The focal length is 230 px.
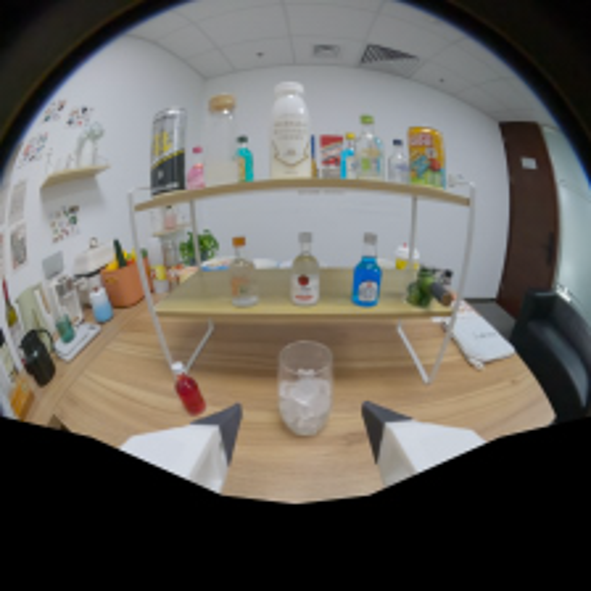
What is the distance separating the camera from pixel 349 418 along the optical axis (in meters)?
0.317

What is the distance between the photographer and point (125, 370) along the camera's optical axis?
15.40 inches

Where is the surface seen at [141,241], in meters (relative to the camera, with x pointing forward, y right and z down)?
(1.149, -0.944, -0.341)

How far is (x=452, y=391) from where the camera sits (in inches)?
12.95

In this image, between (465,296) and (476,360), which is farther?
(465,296)

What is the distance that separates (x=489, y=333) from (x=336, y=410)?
0.477 meters

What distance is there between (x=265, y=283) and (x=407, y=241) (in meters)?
2.029

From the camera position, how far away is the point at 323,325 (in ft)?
1.869

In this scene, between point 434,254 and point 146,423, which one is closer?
point 146,423

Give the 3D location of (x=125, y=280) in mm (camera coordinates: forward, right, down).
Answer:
(636, -589, -56)

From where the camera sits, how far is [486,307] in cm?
208.9

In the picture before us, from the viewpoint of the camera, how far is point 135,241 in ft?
0.874

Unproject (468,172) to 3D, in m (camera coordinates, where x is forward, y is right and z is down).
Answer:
(1.614, 1.827, -1.319)

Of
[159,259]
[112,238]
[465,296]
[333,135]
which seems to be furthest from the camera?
[465,296]

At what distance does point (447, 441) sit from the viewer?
0.197ft

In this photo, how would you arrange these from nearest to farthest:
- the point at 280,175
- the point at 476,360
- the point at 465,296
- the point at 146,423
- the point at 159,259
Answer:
the point at 280,175, the point at 146,423, the point at 476,360, the point at 159,259, the point at 465,296

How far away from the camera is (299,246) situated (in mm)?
2090

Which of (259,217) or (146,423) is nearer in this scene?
(146,423)

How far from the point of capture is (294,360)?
0.949ft

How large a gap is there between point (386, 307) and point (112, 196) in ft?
4.390

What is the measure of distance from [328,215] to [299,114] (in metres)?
1.840

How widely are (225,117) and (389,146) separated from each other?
205.7cm

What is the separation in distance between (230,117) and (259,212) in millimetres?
1844
